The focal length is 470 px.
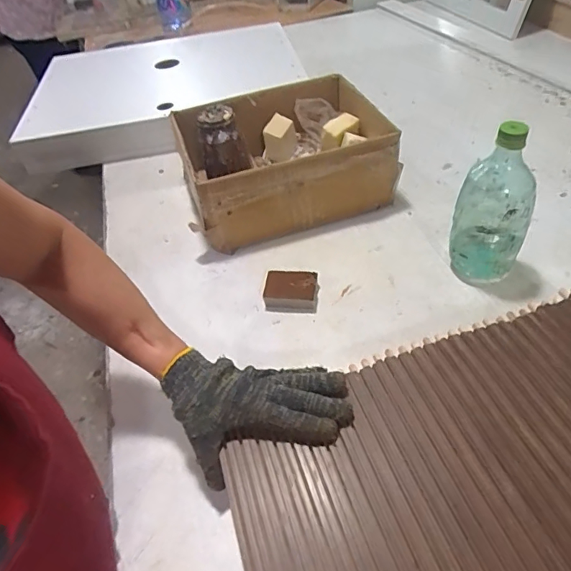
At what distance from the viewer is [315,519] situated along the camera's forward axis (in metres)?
0.408

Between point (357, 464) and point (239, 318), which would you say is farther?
point (239, 318)

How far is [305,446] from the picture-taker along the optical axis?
1.471 ft

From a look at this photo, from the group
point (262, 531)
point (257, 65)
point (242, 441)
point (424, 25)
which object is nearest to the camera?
point (262, 531)

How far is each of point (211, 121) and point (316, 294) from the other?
1.031ft

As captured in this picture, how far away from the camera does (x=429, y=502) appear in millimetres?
404

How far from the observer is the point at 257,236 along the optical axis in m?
0.745

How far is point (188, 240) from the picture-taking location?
76.5 cm

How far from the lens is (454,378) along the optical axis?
19.20 inches

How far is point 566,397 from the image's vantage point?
0.456 meters

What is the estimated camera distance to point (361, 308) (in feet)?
2.091

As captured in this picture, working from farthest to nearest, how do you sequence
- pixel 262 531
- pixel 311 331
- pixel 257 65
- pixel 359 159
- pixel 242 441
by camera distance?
pixel 257 65, pixel 359 159, pixel 311 331, pixel 242 441, pixel 262 531

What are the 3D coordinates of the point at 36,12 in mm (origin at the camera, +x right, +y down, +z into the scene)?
(-1177, -1289, 2240)

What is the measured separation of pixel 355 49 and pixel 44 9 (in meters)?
1.653

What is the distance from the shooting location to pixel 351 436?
1.488 ft

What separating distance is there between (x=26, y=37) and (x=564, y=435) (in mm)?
2730

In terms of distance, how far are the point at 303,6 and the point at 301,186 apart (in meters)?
1.349

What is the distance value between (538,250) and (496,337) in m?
0.250

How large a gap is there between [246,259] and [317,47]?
1179 mm

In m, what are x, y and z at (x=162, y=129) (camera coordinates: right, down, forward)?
(-0.255, -0.322, 0.980)

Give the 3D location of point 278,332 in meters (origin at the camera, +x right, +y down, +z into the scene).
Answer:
(-0.009, 0.062, 0.620)

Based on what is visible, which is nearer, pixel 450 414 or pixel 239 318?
pixel 450 414

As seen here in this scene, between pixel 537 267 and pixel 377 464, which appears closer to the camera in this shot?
pixel 377 464
